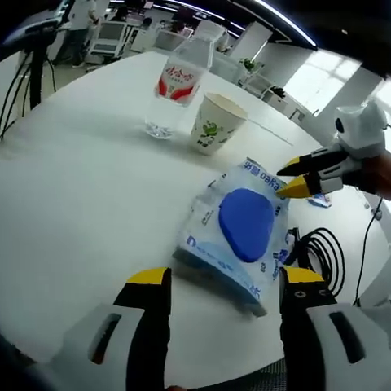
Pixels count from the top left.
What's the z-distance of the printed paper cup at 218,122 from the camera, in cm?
21.3 cm.
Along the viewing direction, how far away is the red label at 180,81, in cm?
17.0 cm.
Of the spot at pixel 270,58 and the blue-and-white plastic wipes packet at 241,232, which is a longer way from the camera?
The spot at pixel 270,58.
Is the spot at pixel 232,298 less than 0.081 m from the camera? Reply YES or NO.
NO.
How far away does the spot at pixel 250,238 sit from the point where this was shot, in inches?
6.9 in.
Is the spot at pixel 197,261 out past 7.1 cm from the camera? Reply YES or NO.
YES.
